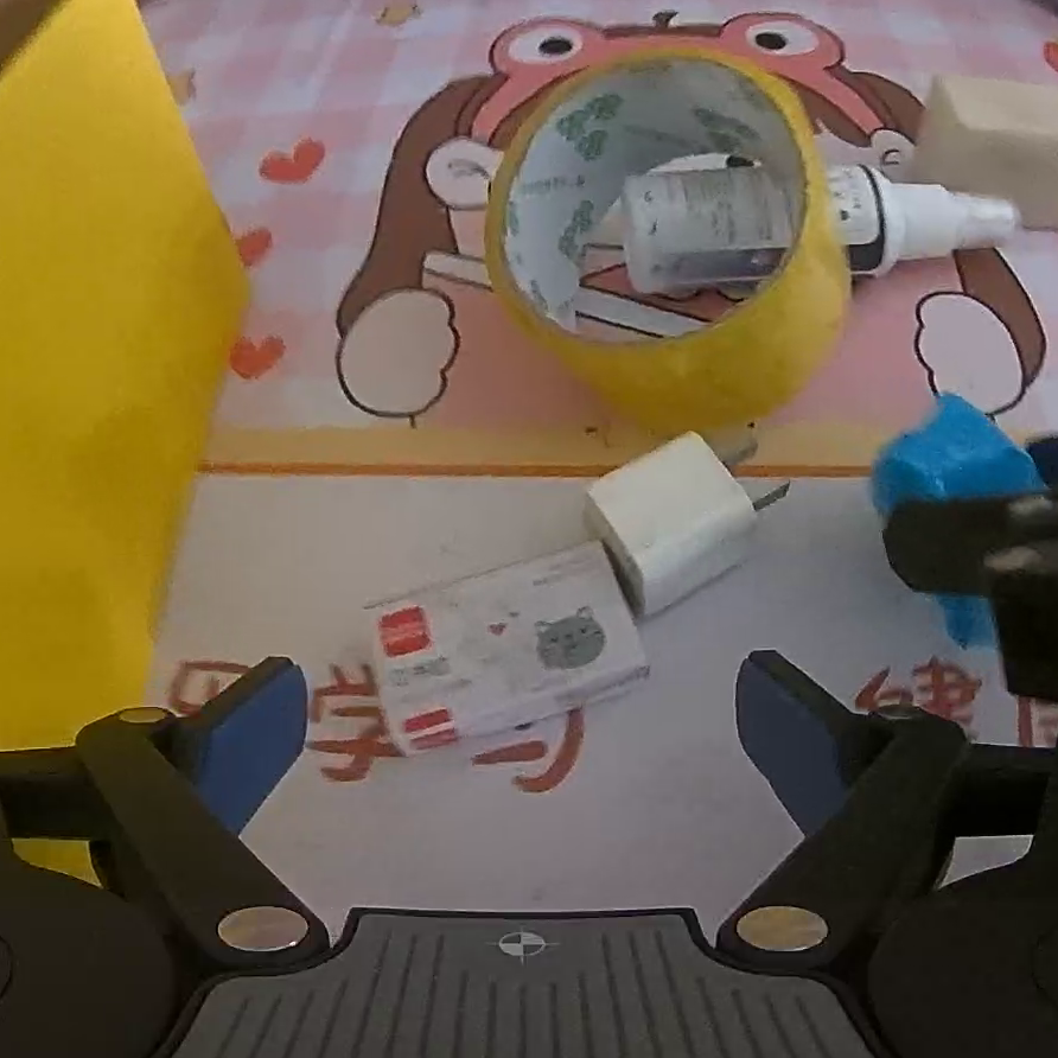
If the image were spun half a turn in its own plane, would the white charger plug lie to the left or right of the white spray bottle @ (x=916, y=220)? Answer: right
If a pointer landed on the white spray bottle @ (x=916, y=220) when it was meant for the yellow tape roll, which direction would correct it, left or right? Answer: left
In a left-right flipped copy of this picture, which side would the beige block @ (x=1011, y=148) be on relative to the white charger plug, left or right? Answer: left
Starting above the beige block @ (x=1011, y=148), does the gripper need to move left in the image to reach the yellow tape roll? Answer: yes
